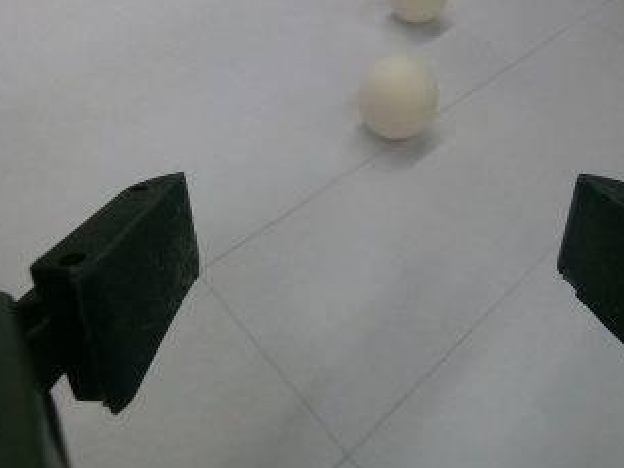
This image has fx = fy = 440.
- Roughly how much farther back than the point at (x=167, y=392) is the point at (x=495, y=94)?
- 3.4 in
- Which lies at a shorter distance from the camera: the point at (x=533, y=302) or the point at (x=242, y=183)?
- the point at (x=533, y=302)
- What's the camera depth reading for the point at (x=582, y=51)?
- 10.5 in
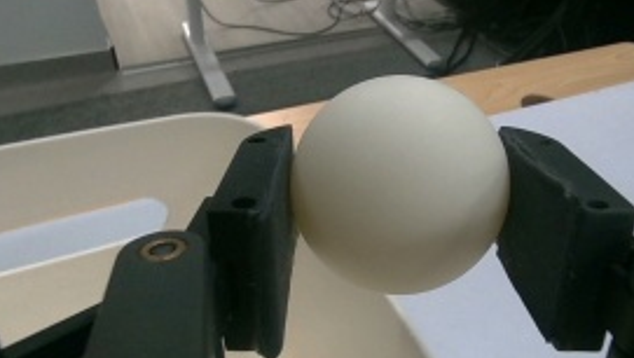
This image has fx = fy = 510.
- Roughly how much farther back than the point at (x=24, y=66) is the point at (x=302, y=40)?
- 14.6 in
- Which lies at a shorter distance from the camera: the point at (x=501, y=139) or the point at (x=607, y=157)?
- the point at (x=501, y=139)
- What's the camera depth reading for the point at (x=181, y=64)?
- 73.1 in
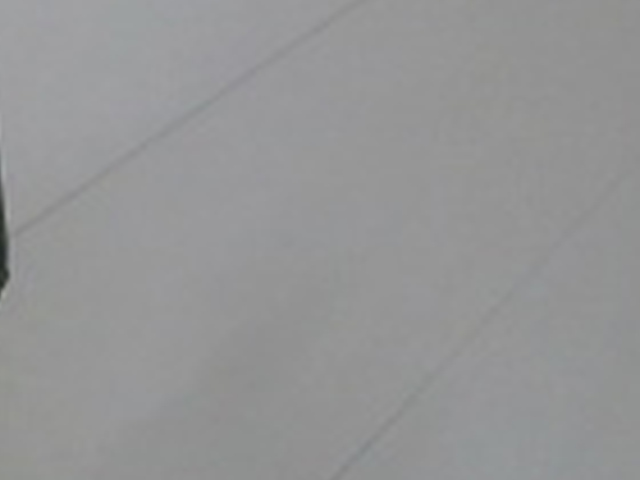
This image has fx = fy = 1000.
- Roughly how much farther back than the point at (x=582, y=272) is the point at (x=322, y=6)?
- 1.8 in
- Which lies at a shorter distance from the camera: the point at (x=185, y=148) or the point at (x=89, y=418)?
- the point at (x=89, y=418)
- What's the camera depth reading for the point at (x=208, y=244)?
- 9.2 in
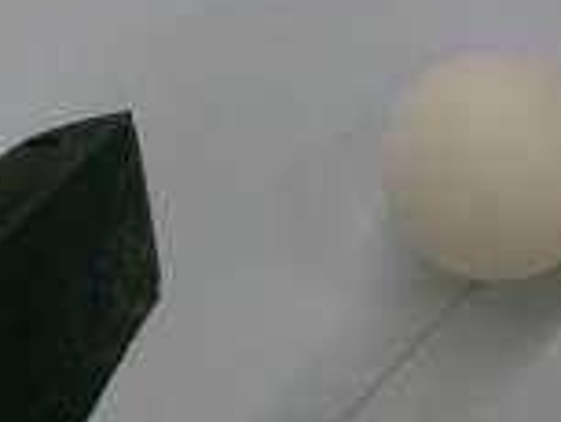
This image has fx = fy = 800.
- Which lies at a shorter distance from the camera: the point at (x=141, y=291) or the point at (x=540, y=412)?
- the point at (x=141, y=291)
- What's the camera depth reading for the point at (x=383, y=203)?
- 6.2 in
